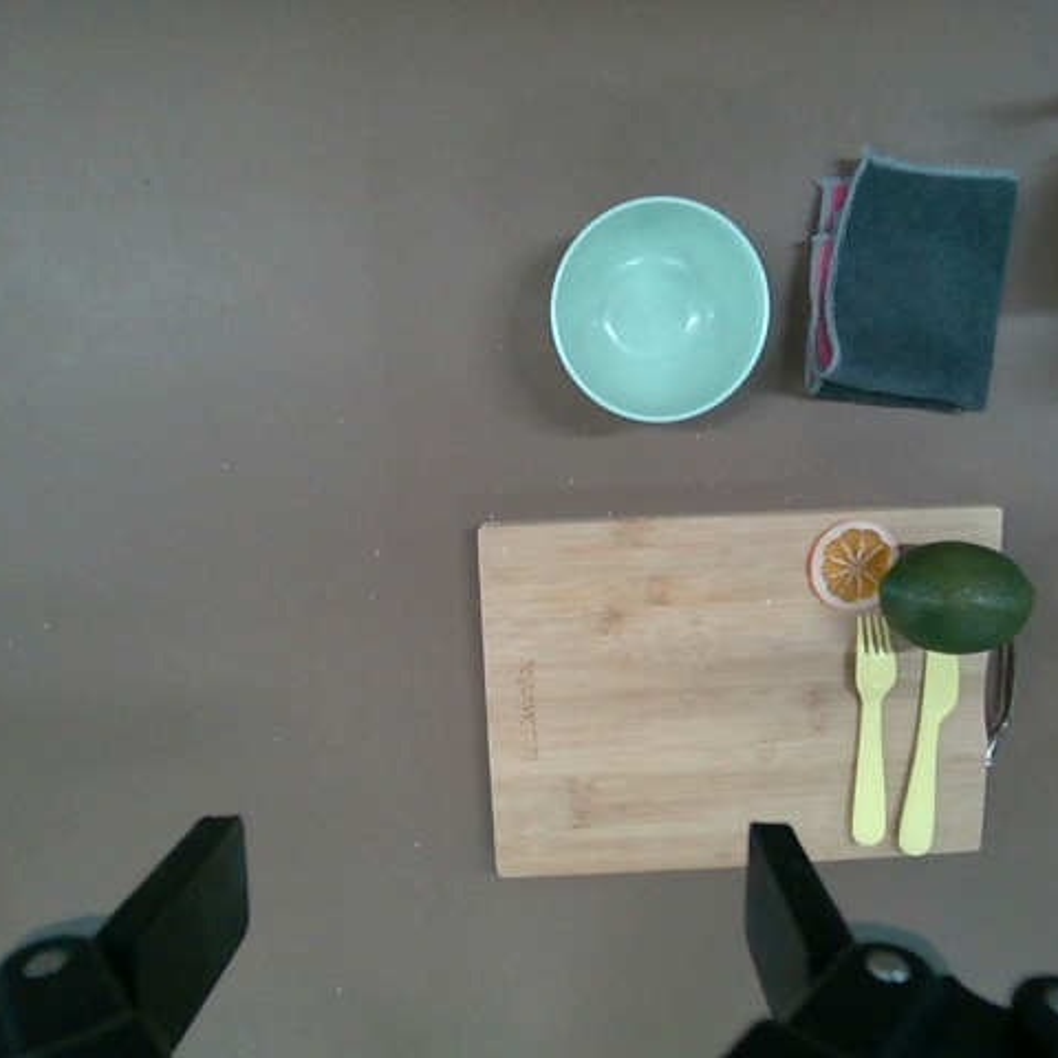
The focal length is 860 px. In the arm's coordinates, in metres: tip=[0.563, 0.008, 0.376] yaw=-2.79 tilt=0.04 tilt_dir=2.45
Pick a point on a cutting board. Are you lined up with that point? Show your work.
Cutting board: at (671, 671)
Going straight down, the gripper lands at: (524, 538)
Offset right in the image: about 0.093 m
Offset up in the image: about -0.087 m
Image right, in the arm's axes = (cos(yaw), sin(yaw)) = (cos(-2.79), sin(-2.79)) = (-0.939, -0.344)
Image up, in the arm's axes = (-sin(yaw), cos(yaw)) = (0.344, -0.939)
Move = offset right * image right + offset up * image up = 0.093 * (-0.939, -0.344) + (-0.087) * (0.344, -0.939) = (-0.117, 0.050) m
Target = tip + move = (0.563, 0.008) + (-0.117, 0.050) = (0.446, 0.058) m
Distance to move = sqrt((-0.117)^2 + 0.050^2) = 0.127 m
Lined up (within 0.02 m)? 0.127 >= 0.02, so no
